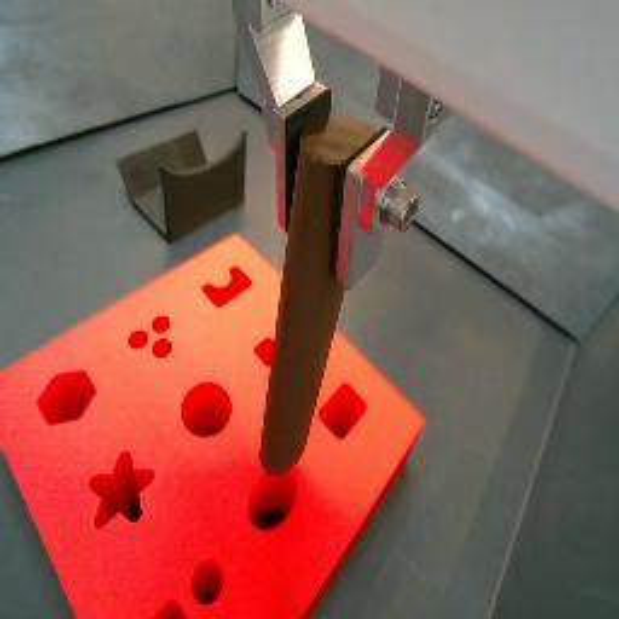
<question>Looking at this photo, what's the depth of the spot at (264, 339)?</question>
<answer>31.6 cm.</answer>
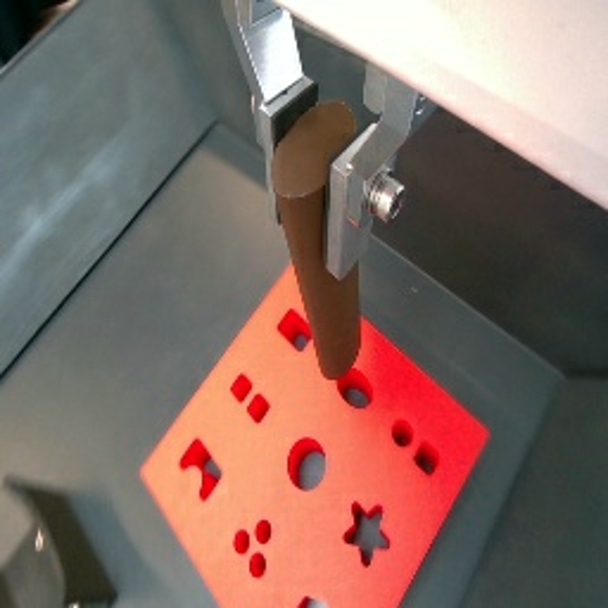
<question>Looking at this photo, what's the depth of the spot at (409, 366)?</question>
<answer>34.6 cm.</answer>
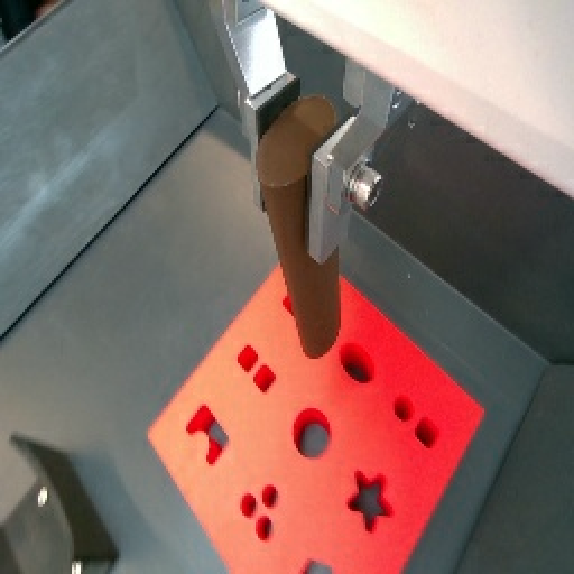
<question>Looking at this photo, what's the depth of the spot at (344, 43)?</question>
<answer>8.1 cm.</answer>
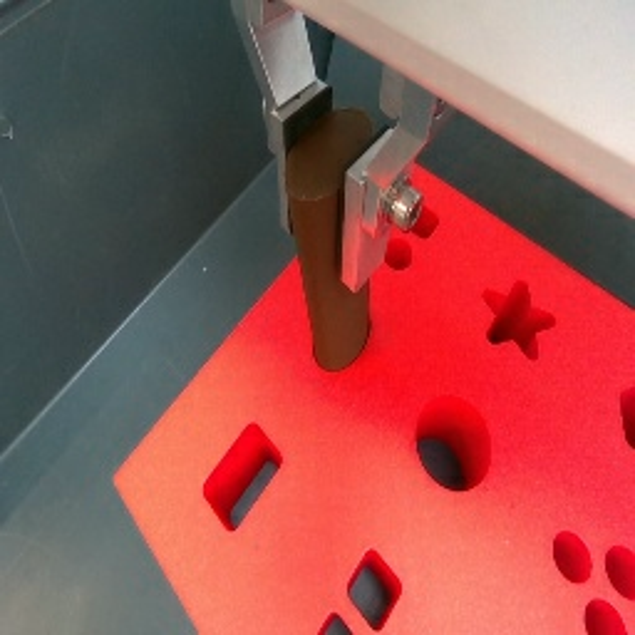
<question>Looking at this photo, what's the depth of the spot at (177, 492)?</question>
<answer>18.2 cm.</answer>
